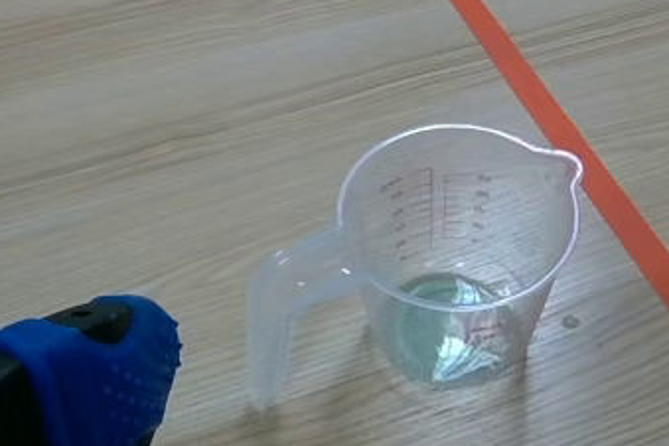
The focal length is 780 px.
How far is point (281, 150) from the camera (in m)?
0.43
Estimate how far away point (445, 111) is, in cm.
45.2
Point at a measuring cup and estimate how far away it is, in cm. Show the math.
Position in the image: (450, 235)
Endpoints: (400, 135), (428, 384)
Span in the image = sqrt((428 - 400)^2 + (384 - 135)^2) = 251 px
True span: about 11.1 cm
Depth = focal length * true span / span in the image = 780 * 11.1 / 251 = 34.5 cm
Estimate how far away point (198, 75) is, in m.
0.46
